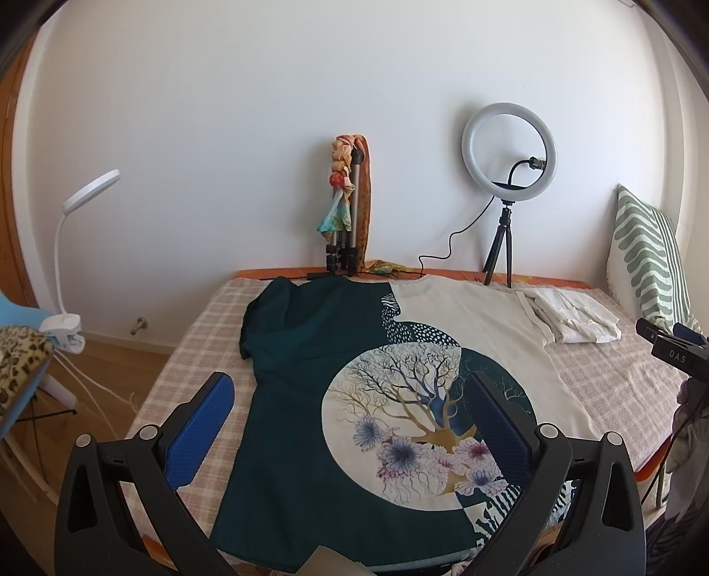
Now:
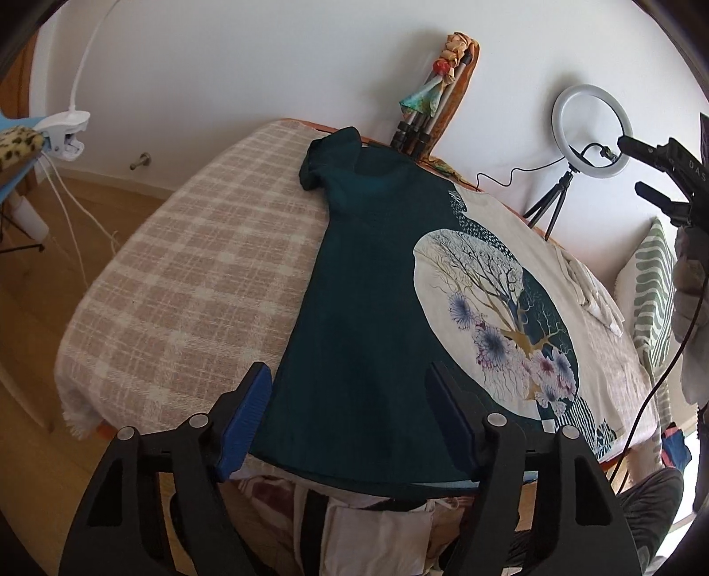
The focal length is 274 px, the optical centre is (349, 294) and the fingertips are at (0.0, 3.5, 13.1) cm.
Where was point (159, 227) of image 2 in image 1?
[149, 412]
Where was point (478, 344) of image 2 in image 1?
[383, 458]
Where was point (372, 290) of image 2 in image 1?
[285, 439]
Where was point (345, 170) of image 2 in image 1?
[271, 332]
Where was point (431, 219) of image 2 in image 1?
[354, 345]
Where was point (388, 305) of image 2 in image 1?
[297, 447]
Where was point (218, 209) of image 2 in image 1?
[184, 393]
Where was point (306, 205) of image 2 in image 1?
[242, 376]
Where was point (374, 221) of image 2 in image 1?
[292, 375]
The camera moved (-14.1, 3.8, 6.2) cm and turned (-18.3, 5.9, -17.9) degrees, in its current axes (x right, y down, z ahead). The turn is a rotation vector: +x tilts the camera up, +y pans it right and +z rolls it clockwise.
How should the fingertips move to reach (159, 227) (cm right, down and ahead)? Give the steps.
In image 1: (149, 412)
Lens distortion: too large to triangulate
Depth by eye: about 18.6 cm
Right of the camera: about -16.1 cm
Down from the camera: about -5.7 cm
From the fingertips = (right, down, depth) - fingertips = (-16.1, -5.7, 18.6) - (0.0, 3.5, 13.1) = (-16.1, -9.2, 5.5) cm
Between the fingers? no
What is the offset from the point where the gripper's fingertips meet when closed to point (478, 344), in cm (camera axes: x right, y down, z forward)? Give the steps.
In image 1: (383, 458)
Lens distortion: too large to triangulate
Depth by eye: about 21.0 cm
Right of the camera: about 10.9 cm
Down from the camera: about 4.2 cm
From the fingertips = (right, down, depth) - fingertips = (10.9, 4.2, 21.0) - (0.0, 3.5, 13.1) = (10.9, 0.7, 7.9) cm
Between the fingers? no
